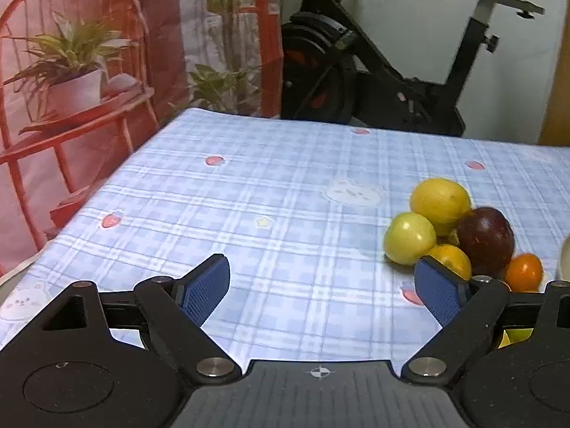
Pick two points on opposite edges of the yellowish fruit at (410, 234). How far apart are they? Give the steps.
Actual span ≈ 4.6 cm
Endpoints: (388, 257), (426, 219)
Span in the image = √((426 - 388)² + (257 - 219)²) = 54 px
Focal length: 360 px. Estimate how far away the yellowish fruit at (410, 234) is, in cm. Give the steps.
Distance from the camera = focal length · actual span / span in the image = 360 · 4.6 / 54 = 30.7 cm
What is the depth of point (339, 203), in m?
0.392
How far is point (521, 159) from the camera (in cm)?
48.9
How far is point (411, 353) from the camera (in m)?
0.236
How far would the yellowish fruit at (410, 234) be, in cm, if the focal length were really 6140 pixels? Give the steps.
Distance from the camera = focal length · actual span / span in the image = 6140 · 4.6 / 54 = 523.0 cm
